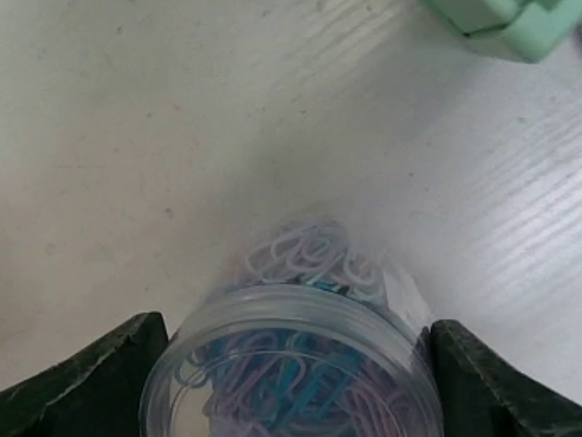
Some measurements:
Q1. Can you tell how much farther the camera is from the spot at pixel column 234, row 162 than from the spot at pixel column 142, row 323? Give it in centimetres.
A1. 5.1

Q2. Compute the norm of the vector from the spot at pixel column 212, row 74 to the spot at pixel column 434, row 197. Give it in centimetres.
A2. 6.9

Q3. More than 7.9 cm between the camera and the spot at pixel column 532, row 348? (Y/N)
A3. Y.

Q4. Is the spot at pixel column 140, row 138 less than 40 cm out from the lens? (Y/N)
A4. Y.

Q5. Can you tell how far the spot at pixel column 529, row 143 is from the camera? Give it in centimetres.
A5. 17.1

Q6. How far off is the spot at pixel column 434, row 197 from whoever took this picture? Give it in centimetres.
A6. 17.9

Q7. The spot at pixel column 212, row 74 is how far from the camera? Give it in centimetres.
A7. 18.3

